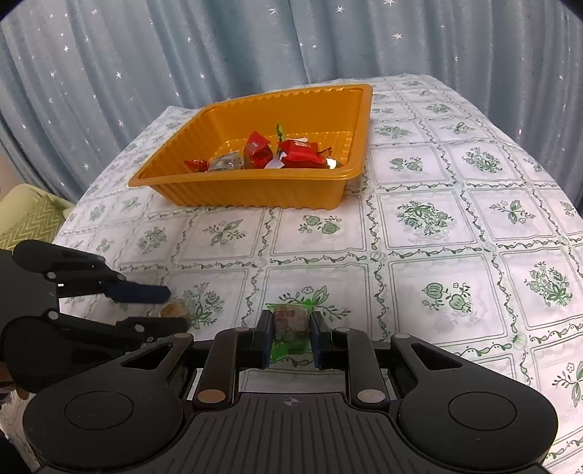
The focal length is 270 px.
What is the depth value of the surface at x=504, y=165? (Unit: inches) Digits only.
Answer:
9.6
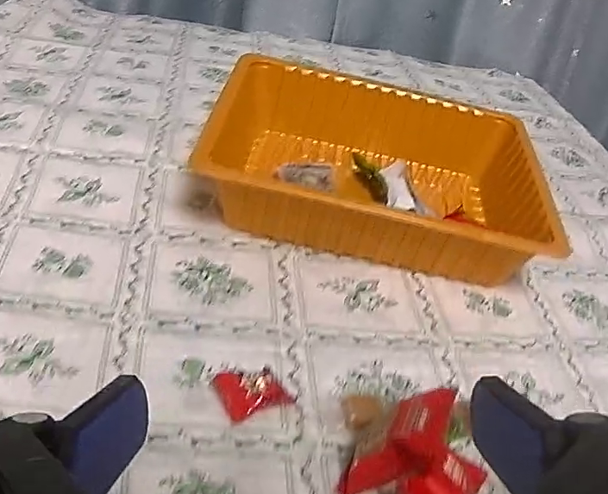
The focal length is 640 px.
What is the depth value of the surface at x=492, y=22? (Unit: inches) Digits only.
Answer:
35.9
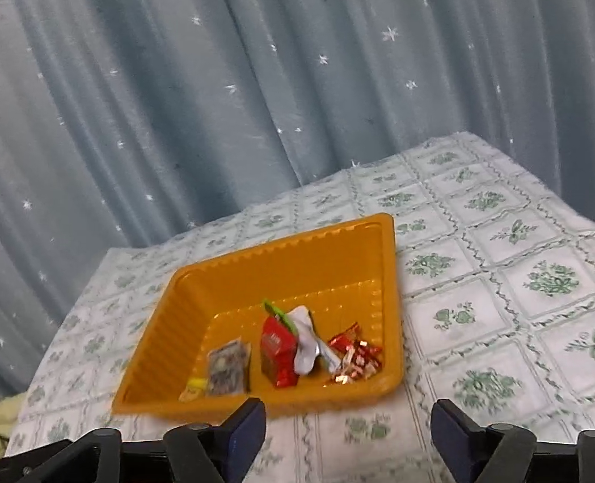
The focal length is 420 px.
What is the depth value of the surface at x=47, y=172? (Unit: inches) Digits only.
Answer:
31.0
